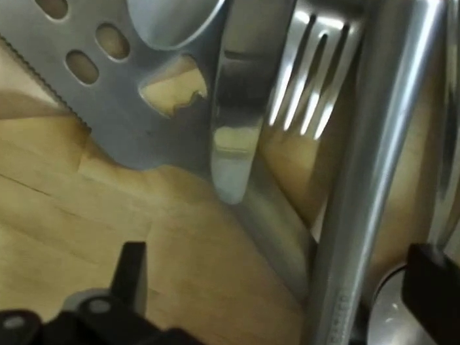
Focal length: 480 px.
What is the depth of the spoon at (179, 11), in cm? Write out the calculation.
Actual size ~ 3.2 cm
Opposite edges: (128, 11), (217, 11)
Size in pixels = 217 - 128 = 89 px
Depth = focal length * actual size / size in pixels = 480 * 3.2 / 89 = 17.3 cm
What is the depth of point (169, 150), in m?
0.21
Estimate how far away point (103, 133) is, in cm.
21.0
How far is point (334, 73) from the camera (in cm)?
18.1
